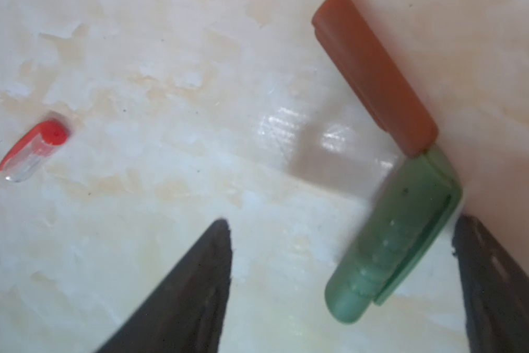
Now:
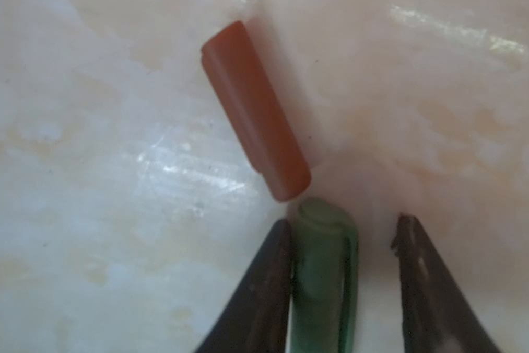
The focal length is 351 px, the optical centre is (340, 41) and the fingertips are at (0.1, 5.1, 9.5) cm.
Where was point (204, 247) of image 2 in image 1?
[316, 183]
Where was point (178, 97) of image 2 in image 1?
[287, 47]
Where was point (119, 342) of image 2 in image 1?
[256, 257]
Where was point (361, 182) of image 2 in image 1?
[464, 132]
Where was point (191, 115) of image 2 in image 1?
[298, 64]
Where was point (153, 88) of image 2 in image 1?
[265, 41]
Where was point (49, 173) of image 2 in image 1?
[196, 114]
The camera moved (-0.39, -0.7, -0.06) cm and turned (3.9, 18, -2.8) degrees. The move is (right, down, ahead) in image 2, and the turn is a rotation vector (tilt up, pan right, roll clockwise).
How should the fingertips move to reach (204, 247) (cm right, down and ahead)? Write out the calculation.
In image 1: (316, 183)
Lens distortion: small, but non-square pixels can throw off triangulation
Depth by eye ~ 10.0 cm
Right of the camera ~ -3.9 cm
Down from the camera ~ 5.5 cm
Offset = (right, down, depth) - fingertips = (-3.9, 5.5, 10.0) - (0.1, 5.1, 9.5) = (-4.0, 0.4, 0.5) cm
Would closing now pinch that exact spot? maybe
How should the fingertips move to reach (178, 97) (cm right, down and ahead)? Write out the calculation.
In image 1: (287, 47)
Lens distortion: small, but non-square pixels can throw off triangulation
Depth by eye ~ 9.5 cm
Right of the camera = (x - centre x) * depth / focal length = (178 - 340) * 9.5 / 351 = -4.4 cm
Down from the camera = (y - centre y) * depth / focal length = (97 - 41) * 9.5 / 351 = 1.5 cm
Offset = (right, down, depth) - fingertips = (-4.4, 1.5, 9.5) - (0.1, 5.1, 9.5) = (-4.5, -3.6, 0.0) cm
Would closing now pinch that exact spot? no
